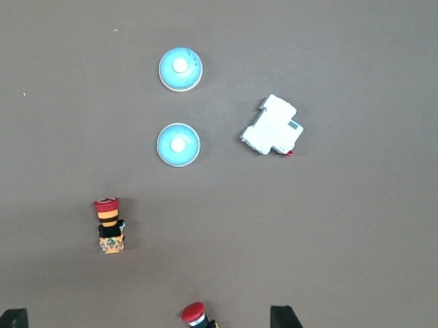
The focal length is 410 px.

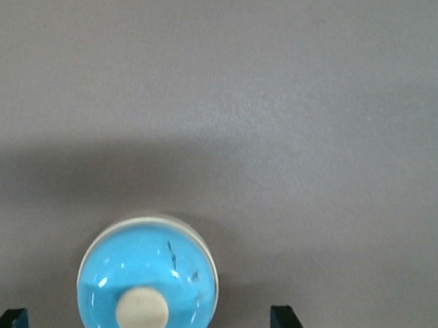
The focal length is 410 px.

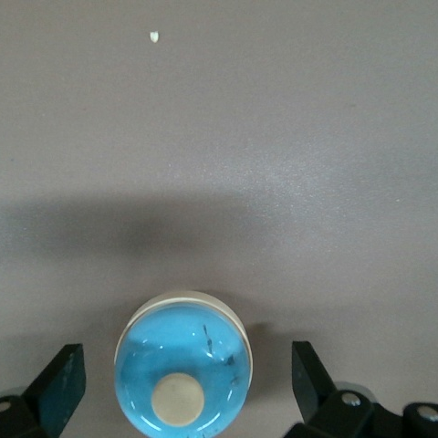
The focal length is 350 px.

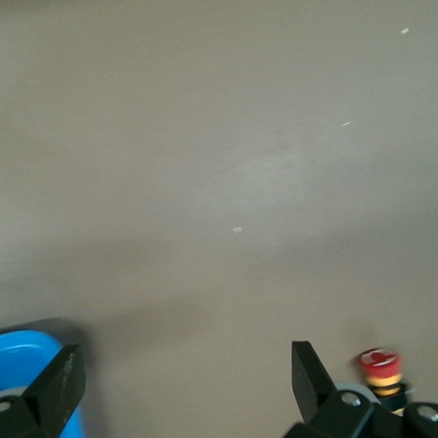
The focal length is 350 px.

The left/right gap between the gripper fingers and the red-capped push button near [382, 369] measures 19 cm right.
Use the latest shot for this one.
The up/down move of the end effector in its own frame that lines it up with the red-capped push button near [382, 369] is 11 cm down.
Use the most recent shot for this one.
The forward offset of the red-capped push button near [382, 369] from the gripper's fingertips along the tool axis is 18 cm.
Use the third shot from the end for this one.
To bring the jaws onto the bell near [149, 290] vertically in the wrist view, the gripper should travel 1 cm up.
